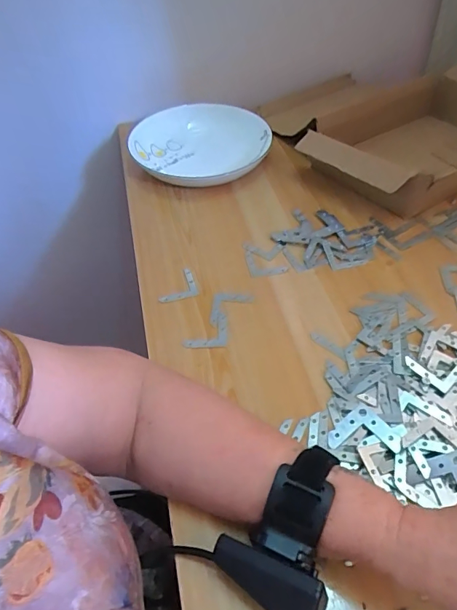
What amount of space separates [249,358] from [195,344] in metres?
0.055

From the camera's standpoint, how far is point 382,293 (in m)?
0.454

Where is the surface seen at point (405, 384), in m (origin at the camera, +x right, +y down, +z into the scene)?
(0.154, 0.069, 0.376)

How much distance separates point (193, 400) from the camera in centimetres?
29.5

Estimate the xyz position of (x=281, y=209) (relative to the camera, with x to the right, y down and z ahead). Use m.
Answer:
(0.068, -0.123, 0.556)

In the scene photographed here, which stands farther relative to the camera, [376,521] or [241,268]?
[241,268]

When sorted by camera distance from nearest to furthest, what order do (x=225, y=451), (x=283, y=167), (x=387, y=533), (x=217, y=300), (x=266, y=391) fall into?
(x=387, y=533) < (x=225, y=451) < (x=266, y=391) < (x=217, y=300) < (x=283, y=167)

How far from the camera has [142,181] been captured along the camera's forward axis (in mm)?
555

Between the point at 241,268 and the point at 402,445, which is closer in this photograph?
the point at 402,445

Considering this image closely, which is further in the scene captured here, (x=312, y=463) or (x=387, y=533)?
(x=312, y=463)

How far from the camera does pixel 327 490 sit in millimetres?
257

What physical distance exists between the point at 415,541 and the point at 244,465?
10.1cm

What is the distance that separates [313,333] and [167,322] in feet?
0.476

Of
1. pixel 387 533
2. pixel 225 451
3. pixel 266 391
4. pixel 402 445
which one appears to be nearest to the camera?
pixel 387 533

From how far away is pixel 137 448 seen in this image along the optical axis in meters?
0.294

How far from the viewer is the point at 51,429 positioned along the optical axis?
250 mm

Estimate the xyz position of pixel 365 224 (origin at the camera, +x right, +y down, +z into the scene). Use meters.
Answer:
(0.171, -0.100, 0.538)

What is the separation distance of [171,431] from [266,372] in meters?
0.129

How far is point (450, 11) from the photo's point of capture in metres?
0.836

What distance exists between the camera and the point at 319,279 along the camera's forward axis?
18.66 inches

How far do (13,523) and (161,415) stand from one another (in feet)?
0.408

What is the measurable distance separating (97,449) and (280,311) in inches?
8.99

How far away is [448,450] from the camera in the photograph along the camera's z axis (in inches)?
12.87
